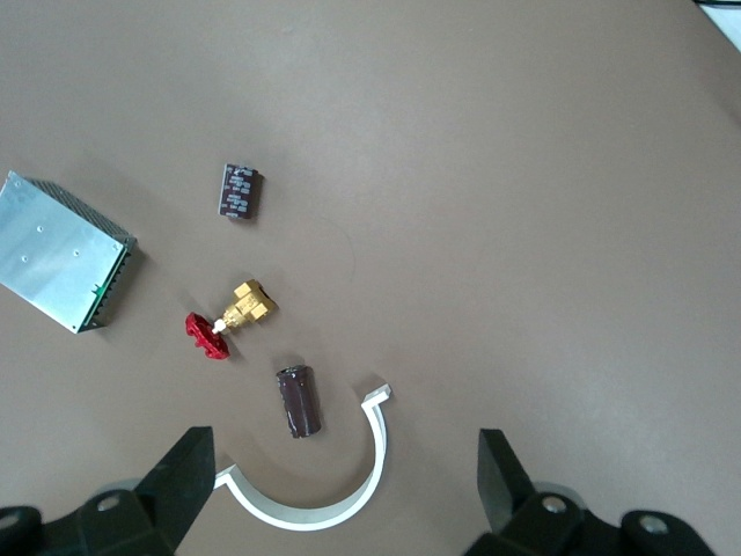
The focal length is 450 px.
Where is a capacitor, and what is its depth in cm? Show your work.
Location: (299, 401)
Opposite edges: (292, 366), (310, 435)
Size in the image = √((310 - 292)² + (435 - 366)²) = 71 px
Physical size ≈ 6.5 cm
Depth = focal length × physical size / size in the image = 450 × 6.5 / 71 = 41.2 cm
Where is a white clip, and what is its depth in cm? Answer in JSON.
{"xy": [354, 502], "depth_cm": 41.6}
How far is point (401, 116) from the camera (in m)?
0.406
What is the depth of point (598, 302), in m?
0.401
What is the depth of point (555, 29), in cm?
38.7
